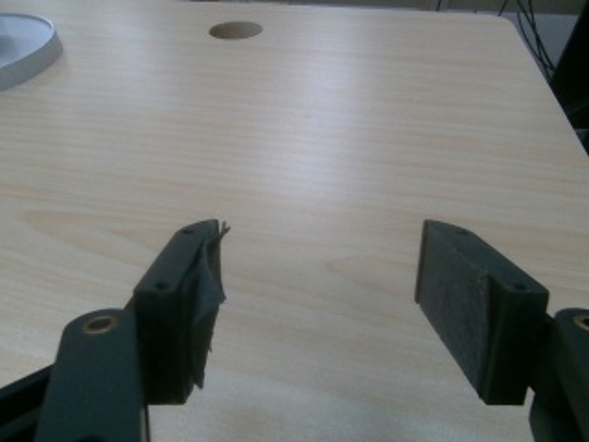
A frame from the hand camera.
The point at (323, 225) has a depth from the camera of 7.4 in.
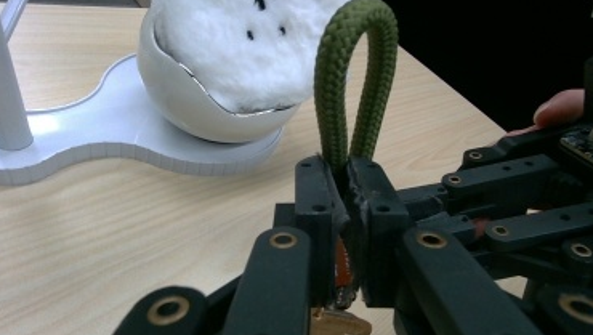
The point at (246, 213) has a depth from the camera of 10.8 in.
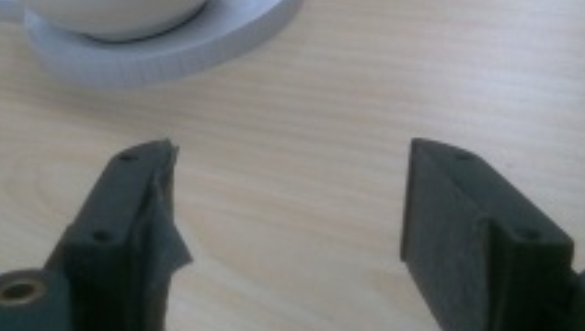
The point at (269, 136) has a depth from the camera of 10.2 in.
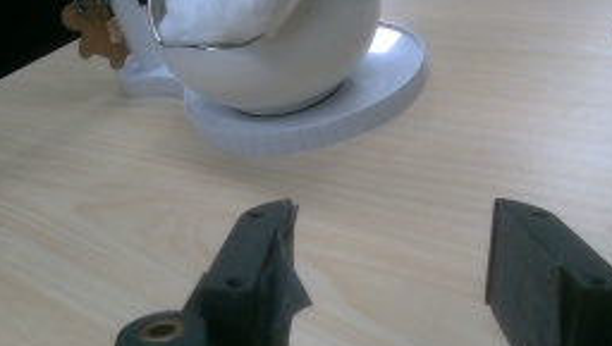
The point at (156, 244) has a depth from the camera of 10.7 in.
